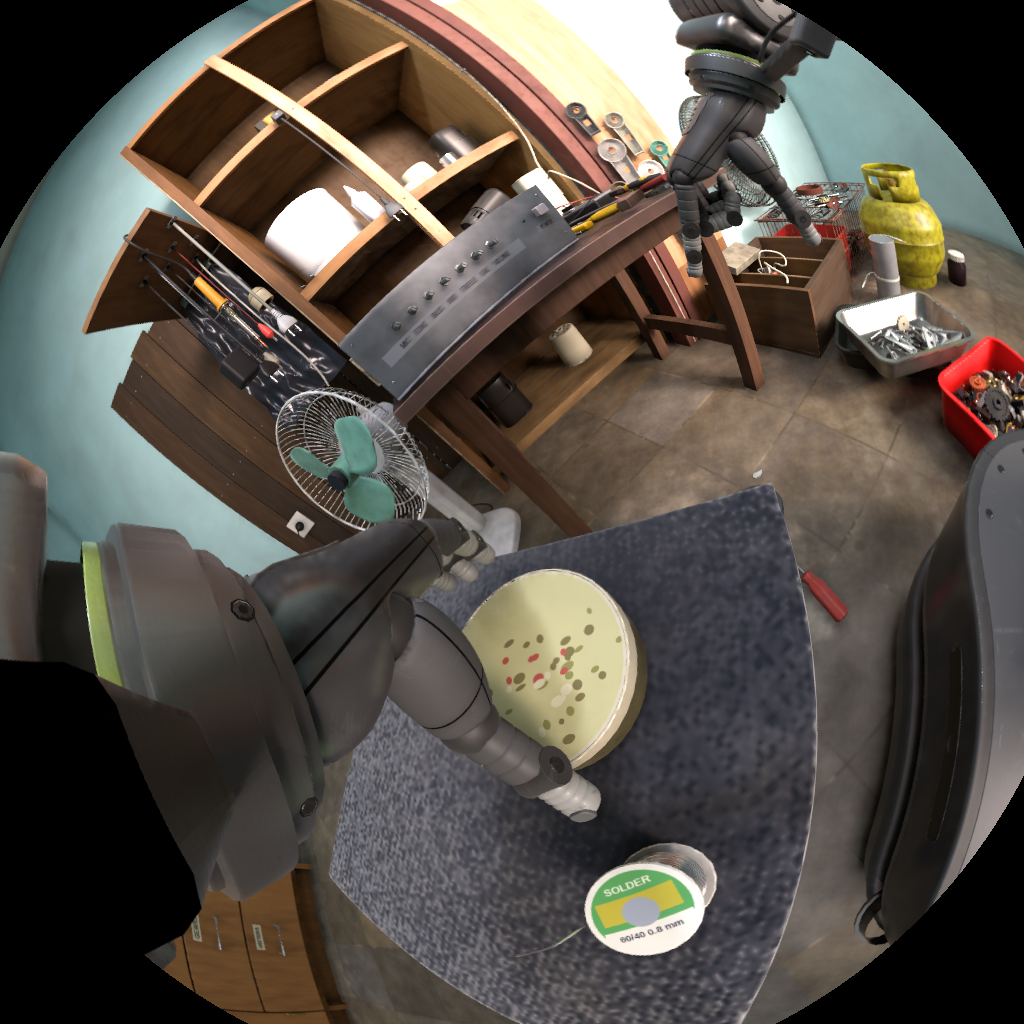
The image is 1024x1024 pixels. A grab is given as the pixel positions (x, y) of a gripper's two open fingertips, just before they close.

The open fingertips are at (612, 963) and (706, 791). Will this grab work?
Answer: Yes

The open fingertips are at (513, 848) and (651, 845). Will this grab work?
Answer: No

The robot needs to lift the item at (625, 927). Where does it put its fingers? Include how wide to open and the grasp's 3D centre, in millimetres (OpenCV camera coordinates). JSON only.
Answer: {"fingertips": [[597, 851], [727, 921]], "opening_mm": 63, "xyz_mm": [54, 136, 62]}

